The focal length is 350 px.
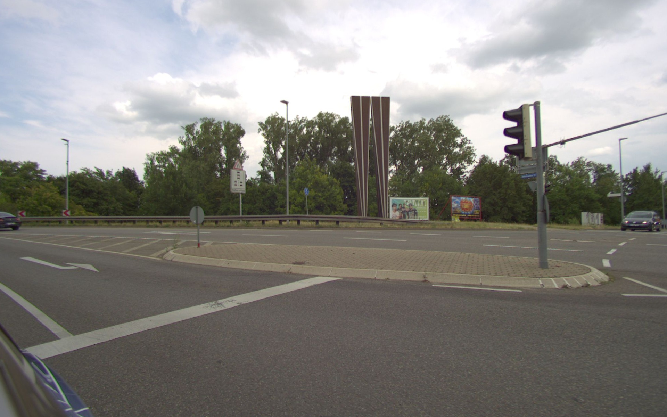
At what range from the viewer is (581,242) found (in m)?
13.6

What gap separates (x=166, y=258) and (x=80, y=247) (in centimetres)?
632

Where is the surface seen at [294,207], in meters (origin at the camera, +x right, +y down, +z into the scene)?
(-6.36, 0.14, 64.76)

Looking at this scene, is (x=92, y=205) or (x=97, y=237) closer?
(x=97, y=237)

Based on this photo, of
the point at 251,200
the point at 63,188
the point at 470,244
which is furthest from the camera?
the point at 251,200

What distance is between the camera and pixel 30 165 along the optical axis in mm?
51140

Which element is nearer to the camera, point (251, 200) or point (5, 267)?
point (5, 267)

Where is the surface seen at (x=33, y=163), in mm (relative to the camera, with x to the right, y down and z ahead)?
(-44762, -6456, 52632)

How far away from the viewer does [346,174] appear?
77.3m

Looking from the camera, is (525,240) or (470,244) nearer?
(470,244)

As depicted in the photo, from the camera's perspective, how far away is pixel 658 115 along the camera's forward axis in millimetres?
16977

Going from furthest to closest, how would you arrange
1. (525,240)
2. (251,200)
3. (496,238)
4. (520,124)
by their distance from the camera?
(251,200)
(496,238)
(525,240)
(520,124)

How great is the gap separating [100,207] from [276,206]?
29428mm

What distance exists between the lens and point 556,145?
2156cm

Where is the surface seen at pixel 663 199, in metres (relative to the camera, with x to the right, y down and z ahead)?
(61.93, -1.41, 64.15)

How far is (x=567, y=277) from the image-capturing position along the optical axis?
248 inches

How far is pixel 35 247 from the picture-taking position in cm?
1371

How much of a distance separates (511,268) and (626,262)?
3.88m

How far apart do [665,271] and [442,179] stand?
62829 mm

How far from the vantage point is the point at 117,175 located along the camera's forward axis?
245ft

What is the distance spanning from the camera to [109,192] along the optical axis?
2308 inches

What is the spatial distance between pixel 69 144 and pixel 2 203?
11.6m

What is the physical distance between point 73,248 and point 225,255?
776cm
